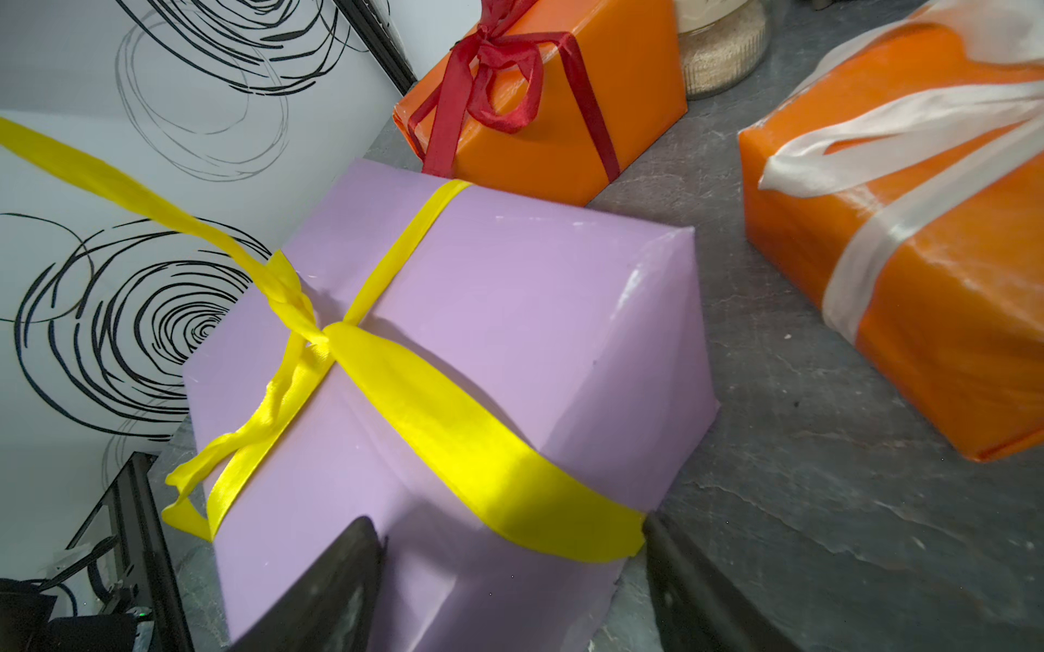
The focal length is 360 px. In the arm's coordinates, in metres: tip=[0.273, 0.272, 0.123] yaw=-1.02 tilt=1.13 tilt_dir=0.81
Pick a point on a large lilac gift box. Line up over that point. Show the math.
Large lilac gift box: pixel (545, 300)
Going straight down, the gripper lands at: (513, 532)
Error right in the picture ≈ 0.019 m
Error up in the picture ≈ 0.055 m
Picture right, in the arm's axes = (cos(yaw), sin(yaw)) = (cos(-1.02), sin(-1.02)) = (0.523, -0.852)
Picture up, in the arm's axes = (-sin(yaw), cos(yaw)) = (0.852, 0.523)
Move = error right * picture right + error up * picture up = 0.019 * (0.523, -0.852) + 0.055 * (0.852, 0.523) = (0.057, 0.013) m
Target = tip + move = (0.273, 0.272) + (0.057, 0.013) = (0.330, 0.285) m
Distance to move = sqrt(0.057^2 + 0.013^2) = 0.058 m
Lined up to begin with (within 0.02 m)? 0.058 >= 0.02, so no
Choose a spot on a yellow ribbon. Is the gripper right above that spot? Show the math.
Yellow ribbon: pixel (523, 496)
Going straight down, the gripper lands at: (513, 532)
Error right in the picture ≈ 0.009 m
Error up in the picture ≈ 0.006 m
Picture right, in the arm's axes = (cos(yaw), sin(yaw)) = (cos(-1.02), sin(-1.02)) = (0.523, -0.852)
Picture up, in the arm's axes = (-sin(yaw), cos(yaw)) = (0.852, 0.523)
Move = error right * picture right + error up * picture up = 0.009 * (0.523, -0.852) + 0.006 * (0.852, 0.523) = (0.010, -0.005) m
Target = tip + move = (0.273, 0.272) + (0.010, -0.005) = (0.283, 0.267) m
Distance to move = sqrt(0.010^2 + (-0.005)^2) = 0.011 m
Lined up (within 0.02 m)? 0.011 < 0.02, so yes
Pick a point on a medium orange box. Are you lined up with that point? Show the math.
Medium orange box: pixel (545, 164)
Going straight down, the gripper lands at: (513, 532)
Error right in the picture ≈ -0.003 m
Error up in the picture ≈ 0.224 m
Picture right, in the arm's axes = (cos(yaw), sin(yaw)) = (cos(-1.02), sin(-1.02)) = (0.523, -0.852)
Picture up, in the arm's axes = (-sin(yaw), cos(yaw)) = (0.852, 0.523)
Move = error right * picture right + error up * picture up = -0.003 * (0.523, -0.852) + 0.224 * (0.852, 0.523) = (0.189, 0.120) m
Target = tip + move = (0.273, 0.272) + (0.189, 0.120) = (0.462, 0.392) m
Distance to move = sqrt(0.189^2 + 0.120^2) = 0.224 m
Lined up (within 0.02 m)? 0.224 >= 0.02, so no
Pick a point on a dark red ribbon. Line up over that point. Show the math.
Dark red ribbon: pixel (462, 93)
Going straight down, the gripper lands at: (513, 532)
Error right in the picture ≈ -0.034 m
Error up in the picture ≈ 0.238 m
Picture right, in the arm's axes = (cos(yaw), sin(yaw)) = (cos(-1.02), sin(-1.02)) = (0.523, -0.852)
Picture up, in the arm's axes = (-sin(yaw), cos(yaw)) = (0.852, 0.523)
Move = error right * picture right + error up * picture up = -0.034 * (0.523, -0.852) + 0.238 * (0.852, 0.523) = (0.185, 0.153) m
Target = tip + move = (0.273, 0.272) + (0.185, 0.153) = (0.458, 0.425) m
Distance to move = sqrt(0.185^2 + 0.153^2) = 0.240 m
Lined up to begin with (within 0.02 m)? 0.240 >= 0.02, so no
